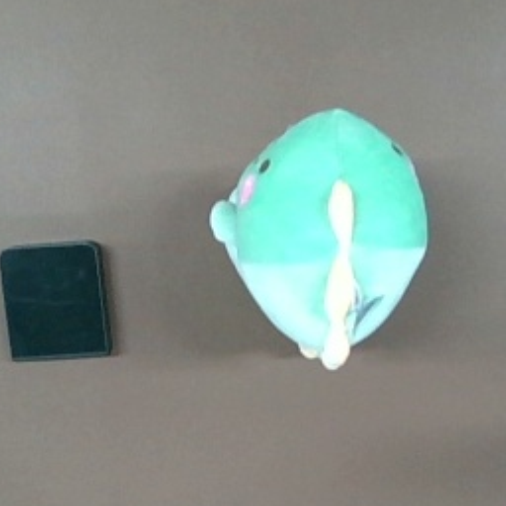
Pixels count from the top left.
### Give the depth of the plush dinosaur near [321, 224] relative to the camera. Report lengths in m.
0.375 metres

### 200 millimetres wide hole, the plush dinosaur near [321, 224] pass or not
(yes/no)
Yes

